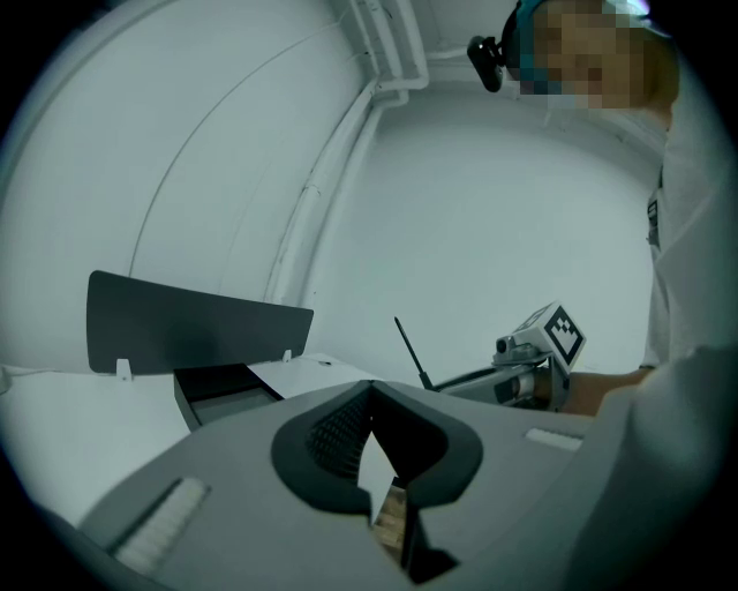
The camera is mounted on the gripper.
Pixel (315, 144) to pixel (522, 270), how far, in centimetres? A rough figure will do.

127 cm

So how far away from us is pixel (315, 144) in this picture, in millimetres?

726 mm

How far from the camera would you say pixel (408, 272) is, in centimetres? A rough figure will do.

92 cm

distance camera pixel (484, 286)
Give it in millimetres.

788 mm

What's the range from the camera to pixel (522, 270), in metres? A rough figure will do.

0.73 m

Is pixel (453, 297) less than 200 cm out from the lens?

yes

